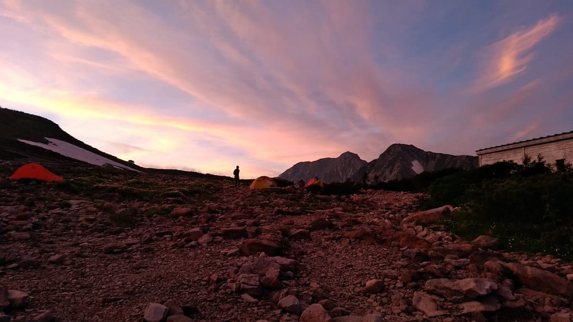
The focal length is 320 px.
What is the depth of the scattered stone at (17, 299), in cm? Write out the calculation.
Endpoints: (7, 296), (28, 296)
Real size ≈ 32.1 cm
Apparent size = 28 − 7 = 21 px
Depth = focal length × real size ÷ apparent size = 320 × 32.1 ÷ 21 = 489.1 cm
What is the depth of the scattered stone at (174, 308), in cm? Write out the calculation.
Endpoints: (170, 299), (176, 314)
Real size ≈ 23.8 cm
Apparent size = √((176 − 170)² + (314 − 299)²) = 16 px
Depth = focal length × real size ÷ apparent size = 320 × 23.8 ÷ 16 = 476.0 cm
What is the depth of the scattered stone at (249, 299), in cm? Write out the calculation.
Endpoints: (241, 294), (255, 303)
Real size ≈ 27.3 cm
Apparent size = √((255 − 241)² + (303 − 294)²) = 17 px
Depth = focal length × real size ÷ apparent size = 320 × 27.3 ÷ 17 = 513.9 cm
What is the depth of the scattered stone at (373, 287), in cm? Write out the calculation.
Endpoints: (364, 286), (385, 286)
Real size ≈ 36.4 cm
Apparent size = 385 − 364 = 21 px
Depth = focal length × real size ÷ apparent size = 320 × 36.4 ÷ 21 = 554.7 cm
